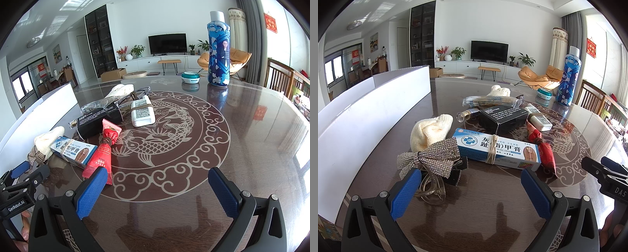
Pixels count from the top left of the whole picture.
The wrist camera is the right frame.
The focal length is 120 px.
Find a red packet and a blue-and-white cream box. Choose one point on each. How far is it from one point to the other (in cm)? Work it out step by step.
Red packet: pixel (543, 147), depth ≈ 16.8 cm
Blue-and-white cream box: pixel (498, 149), depth ≈ 17.3 cm
Offset across the image ≈ 7.8 cm
Depth offset = 17.3 − 16.8 = 0.5 cm
Distance = √(offset across the image² + depth offset²) = √(7.8² + 0.5²) = 7.8 cm
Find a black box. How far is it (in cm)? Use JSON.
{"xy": [502, 118], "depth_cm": 20.3}
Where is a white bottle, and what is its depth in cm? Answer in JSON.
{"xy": [539, 120], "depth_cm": 22.8}
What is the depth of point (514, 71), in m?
2.40
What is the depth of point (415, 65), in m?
2.72
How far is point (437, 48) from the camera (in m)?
2.37
